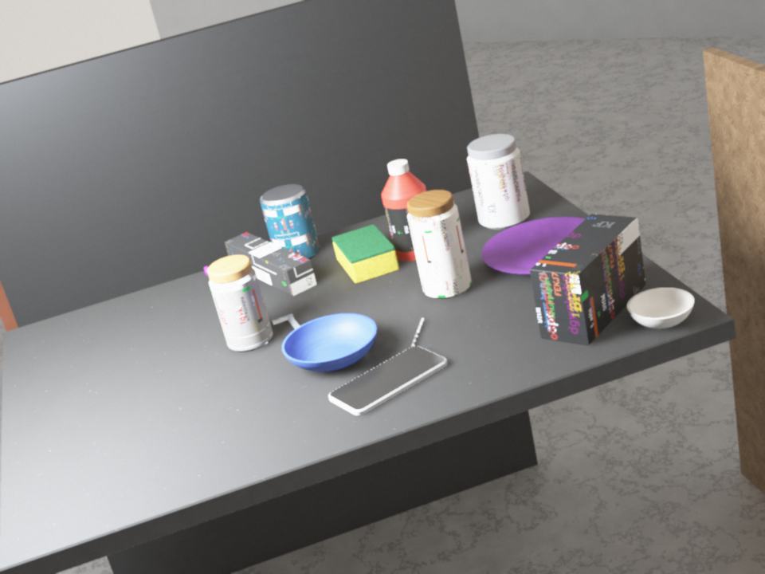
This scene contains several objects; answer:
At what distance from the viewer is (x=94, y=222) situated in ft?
6.998

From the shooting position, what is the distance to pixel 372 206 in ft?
7.465

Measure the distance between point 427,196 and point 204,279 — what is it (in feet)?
1.484

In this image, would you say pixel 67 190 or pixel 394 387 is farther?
pixel 67 190

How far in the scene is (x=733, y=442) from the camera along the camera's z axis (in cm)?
253.9

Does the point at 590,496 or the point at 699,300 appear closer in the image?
the point at 699,300

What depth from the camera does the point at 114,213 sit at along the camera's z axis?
213.7 cm

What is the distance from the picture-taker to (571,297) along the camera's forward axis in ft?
4.746

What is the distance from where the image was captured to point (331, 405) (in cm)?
146.7

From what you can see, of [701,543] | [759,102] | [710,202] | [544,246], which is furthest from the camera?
[710,202]

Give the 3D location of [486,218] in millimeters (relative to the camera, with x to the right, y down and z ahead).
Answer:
(162, -106, 1836)

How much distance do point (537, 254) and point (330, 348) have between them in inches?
13.70

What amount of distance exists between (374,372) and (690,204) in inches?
94.33

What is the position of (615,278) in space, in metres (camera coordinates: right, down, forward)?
(0.297, -0.011, 1.505)

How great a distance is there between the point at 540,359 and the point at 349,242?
0.457 meters

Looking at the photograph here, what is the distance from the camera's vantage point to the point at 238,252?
74.03 inches

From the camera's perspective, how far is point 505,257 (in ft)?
5.673
